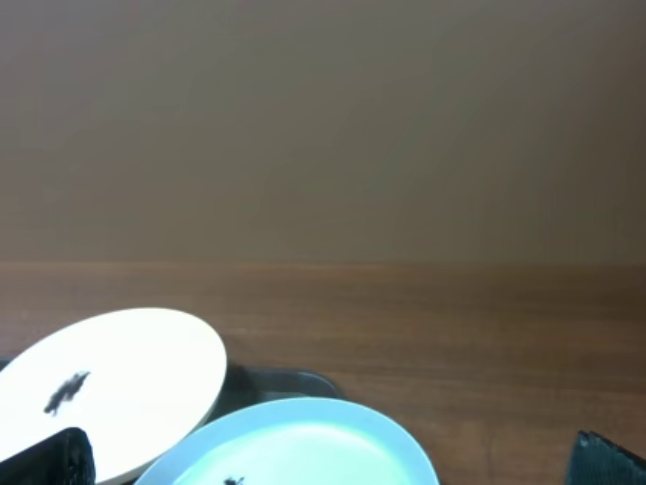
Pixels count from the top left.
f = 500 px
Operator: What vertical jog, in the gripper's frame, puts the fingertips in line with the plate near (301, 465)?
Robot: down by 17.2 cm
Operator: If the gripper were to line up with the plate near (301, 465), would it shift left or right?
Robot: left
